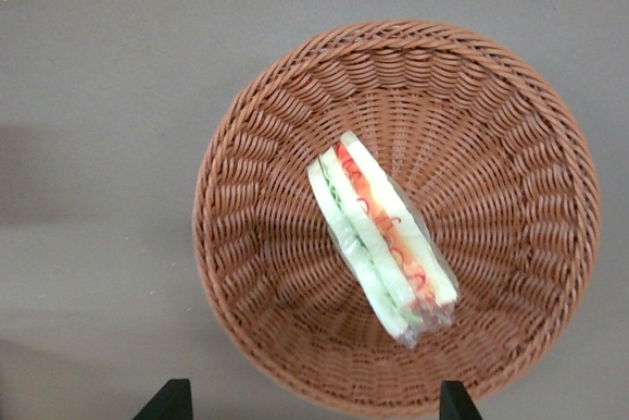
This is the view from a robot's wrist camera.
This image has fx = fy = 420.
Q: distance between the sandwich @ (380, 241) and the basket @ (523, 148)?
142 millimeters
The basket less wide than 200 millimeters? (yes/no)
No
